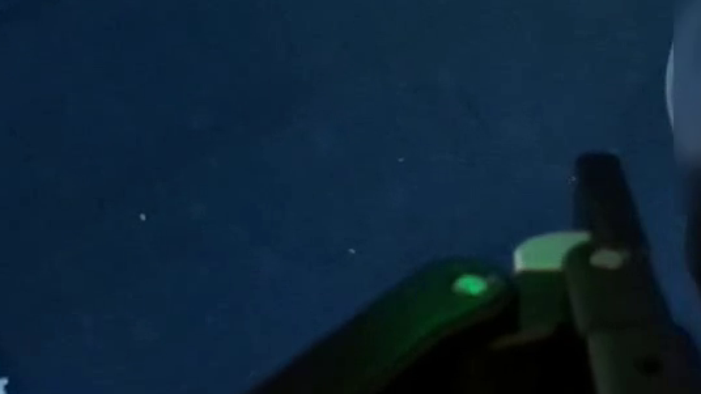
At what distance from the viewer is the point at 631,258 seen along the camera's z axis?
12.6 cm

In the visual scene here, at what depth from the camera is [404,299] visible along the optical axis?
0.391ft

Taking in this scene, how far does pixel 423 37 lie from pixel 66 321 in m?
0.16

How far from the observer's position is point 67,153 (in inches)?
14.43

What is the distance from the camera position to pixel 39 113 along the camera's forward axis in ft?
1.21

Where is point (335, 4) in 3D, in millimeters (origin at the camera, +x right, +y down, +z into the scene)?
(-5, -71, 352)

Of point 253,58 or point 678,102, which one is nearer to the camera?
point 678,102

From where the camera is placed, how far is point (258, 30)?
35.6cm

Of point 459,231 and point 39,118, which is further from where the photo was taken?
point 39,118

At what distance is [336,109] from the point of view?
0.35 meters

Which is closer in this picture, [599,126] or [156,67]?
[599,126]

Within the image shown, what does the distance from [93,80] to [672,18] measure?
0.21m

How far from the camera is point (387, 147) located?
0.35 meters

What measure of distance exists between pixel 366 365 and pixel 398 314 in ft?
0.03

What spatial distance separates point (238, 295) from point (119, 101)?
0.273 feet

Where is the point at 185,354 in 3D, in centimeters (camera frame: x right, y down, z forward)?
(-5.7, 5.4, 35.8)

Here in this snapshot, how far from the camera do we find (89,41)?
36.6cm

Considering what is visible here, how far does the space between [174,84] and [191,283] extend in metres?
0.07

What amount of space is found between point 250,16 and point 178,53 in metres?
0.03

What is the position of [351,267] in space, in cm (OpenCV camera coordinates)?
(0.1, 2.5, 34.8)

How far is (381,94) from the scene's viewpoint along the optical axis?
1.142 feet
